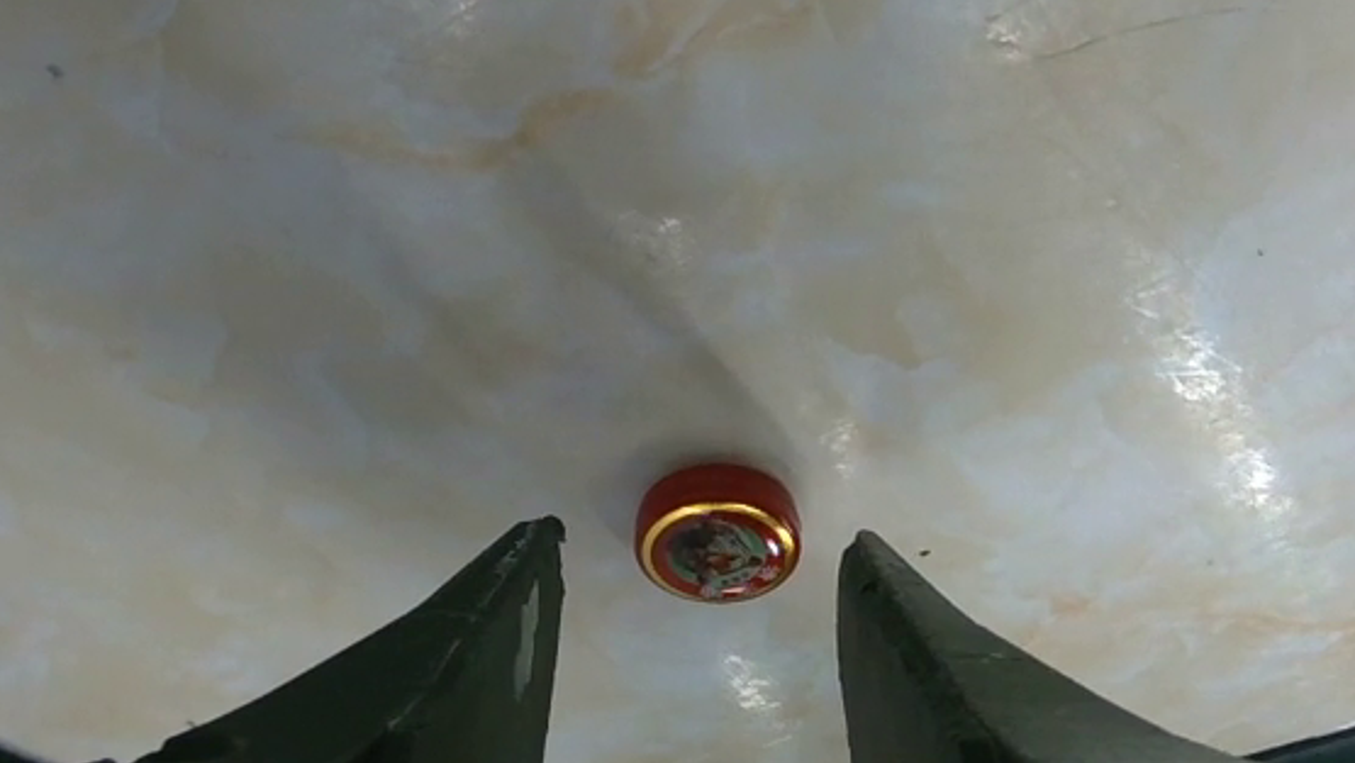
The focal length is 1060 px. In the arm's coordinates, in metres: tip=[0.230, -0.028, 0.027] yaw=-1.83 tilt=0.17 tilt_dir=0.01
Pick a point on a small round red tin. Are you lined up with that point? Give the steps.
Small round red tin: pixel (715, 530)
Spot straight below the gripper: (693, 500)
Error right in the picture ≈ 0.003 m
Error up in the picture ≈ -0.005 m
Picture right, in the arm's axes = (cos(yaw), sin(yaw)) = (cos(-1.83), sin(-1.83)) = (-0.256, -0.967)
Picture up, in the arm's axes = (-sin(yaw), cos(yaw)) = (0.967, -0.256)
Move = error right × picture right + error up × picture up = 0.003 × (-0.256, -0.967) + (-0.005) × (0.967, -0.256) = (-0.006, -0.002) m
New position = tip + move = (0.230, -0.028) + (-0.006, -0.002) = (0.224, -0.030) m
Distance to move = √((-0.006)² + (-0.002)²) = 0.006 m
Lined up (within 0.02 m)? 0.006 < 0.02, so yes
